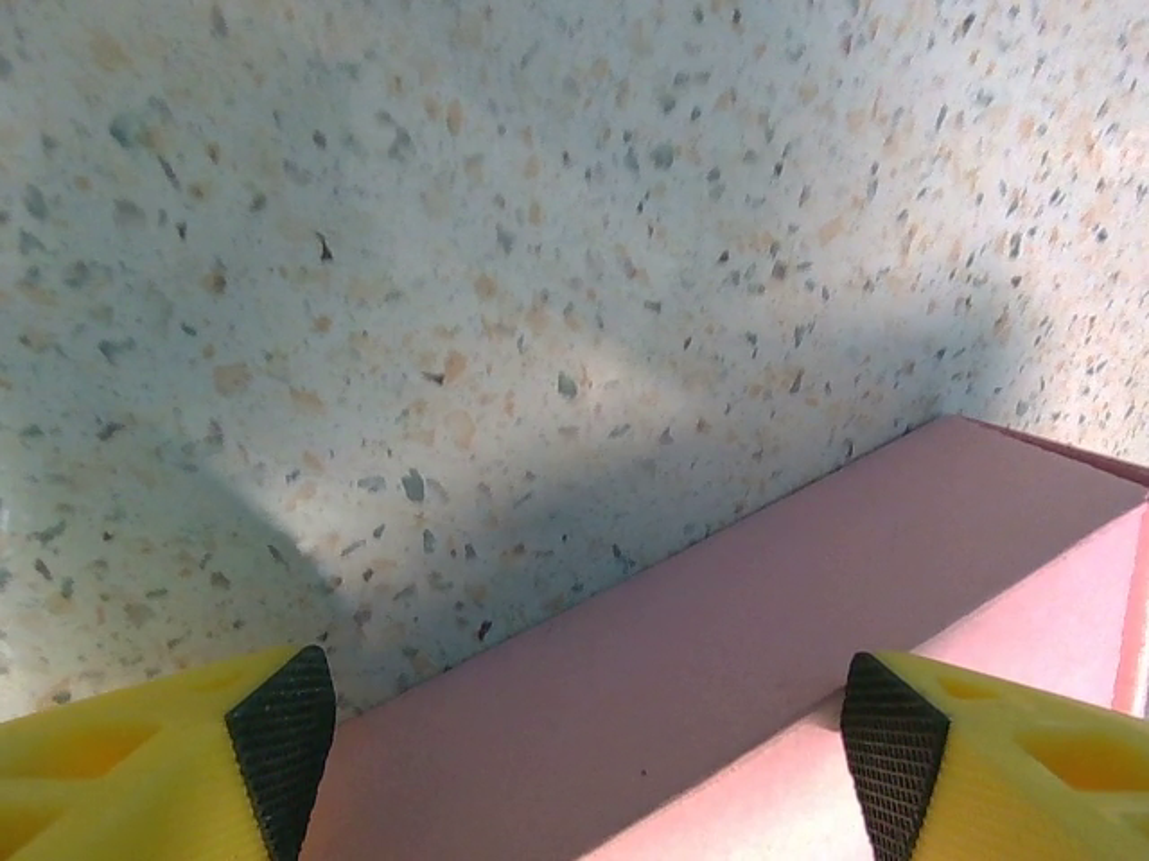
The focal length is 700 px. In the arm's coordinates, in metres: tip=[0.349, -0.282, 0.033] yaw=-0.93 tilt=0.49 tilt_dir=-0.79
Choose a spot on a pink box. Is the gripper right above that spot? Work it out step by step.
Pink box: pixel (636, 727)
Going straight down, the gripper lands at: (515, 589)
Error right in the image ~ 0.006 m
Error up in the image ~ -0.006 m
Image right, in the arm's axes = (cos(yaw), sin(yaw)) = (cos(-0.93), sin(-0.93)) = (0.598, -0.802)
Image up, in the arm's axes = (-sin(yaw), cos(yaw)) = (0.802, 0.598)
Move = error right * image right + error up * image up = 0.006 * (0.598, -0.802) + (-0.006) * (0.802, 0.598) = (-0.001, -0.008) m
Goal = tip + move = (0.349, -0.282) + (-0.001, -0.008) = (0.348, -0.290) m
Length of the move = sqrt((-0.001)**2 + (-0.008)**2) = 0.008 m
Lined up (within 0.02 m)? 0.008 < 0.02, so yes
